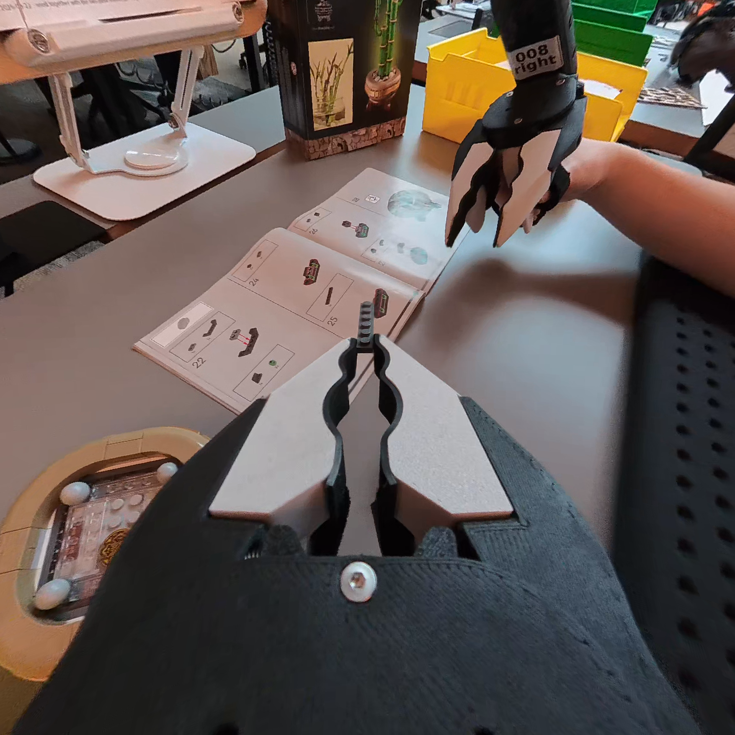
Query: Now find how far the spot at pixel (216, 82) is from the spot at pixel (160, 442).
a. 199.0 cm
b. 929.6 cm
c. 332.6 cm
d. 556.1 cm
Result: c.
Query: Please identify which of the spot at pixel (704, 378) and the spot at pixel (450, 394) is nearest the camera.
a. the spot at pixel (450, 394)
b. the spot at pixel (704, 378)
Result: a.
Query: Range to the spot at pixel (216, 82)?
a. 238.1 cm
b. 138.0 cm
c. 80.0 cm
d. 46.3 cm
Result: a.
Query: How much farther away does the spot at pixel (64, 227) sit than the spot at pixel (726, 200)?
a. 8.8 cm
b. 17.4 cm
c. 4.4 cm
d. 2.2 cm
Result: c.
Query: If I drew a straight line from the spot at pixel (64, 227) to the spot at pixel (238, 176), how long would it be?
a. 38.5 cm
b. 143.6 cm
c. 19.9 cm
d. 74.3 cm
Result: c.
